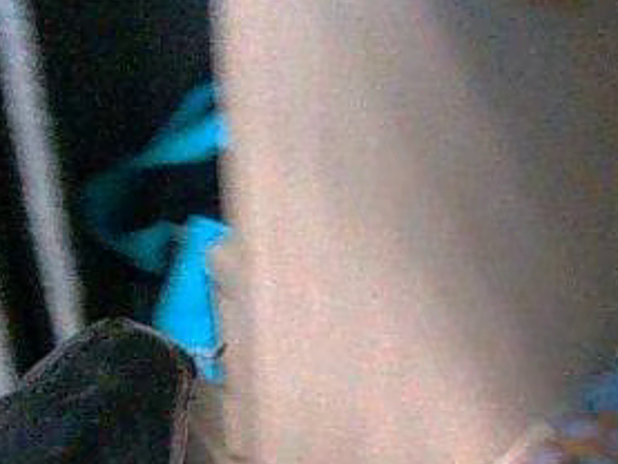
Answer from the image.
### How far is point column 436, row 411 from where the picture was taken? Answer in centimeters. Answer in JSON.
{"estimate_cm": 60}

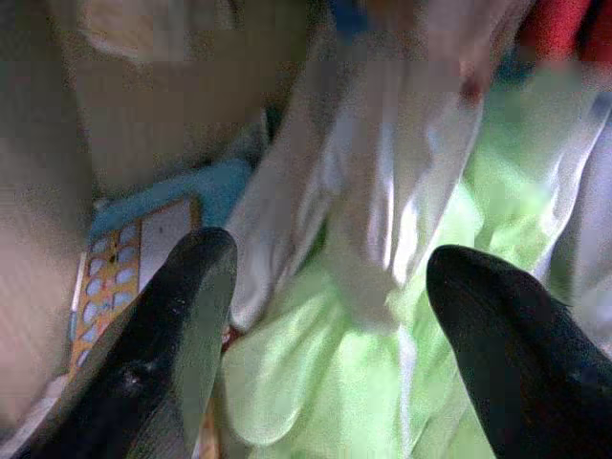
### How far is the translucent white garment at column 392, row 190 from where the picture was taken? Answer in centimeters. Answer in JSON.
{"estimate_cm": 26}

